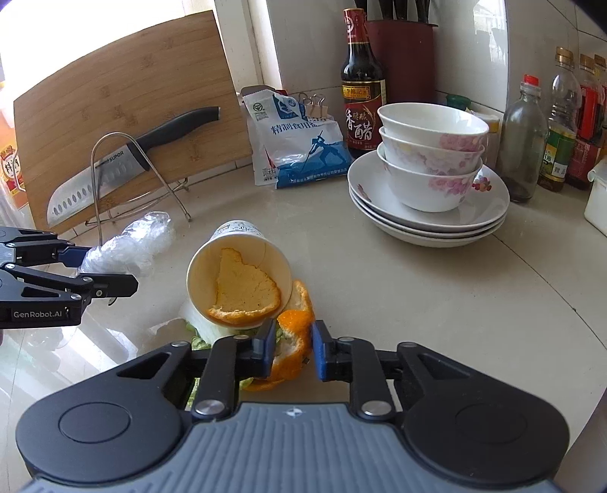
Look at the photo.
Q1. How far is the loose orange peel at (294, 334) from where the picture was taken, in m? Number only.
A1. 0.140

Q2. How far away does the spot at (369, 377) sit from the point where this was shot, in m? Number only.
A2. 0.070

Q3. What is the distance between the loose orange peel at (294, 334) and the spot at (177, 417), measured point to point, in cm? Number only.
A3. 9.3

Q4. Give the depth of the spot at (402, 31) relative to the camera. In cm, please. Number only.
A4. 29.8

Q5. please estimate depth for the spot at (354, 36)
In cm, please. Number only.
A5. 29.9

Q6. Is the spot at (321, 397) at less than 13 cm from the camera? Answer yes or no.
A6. no

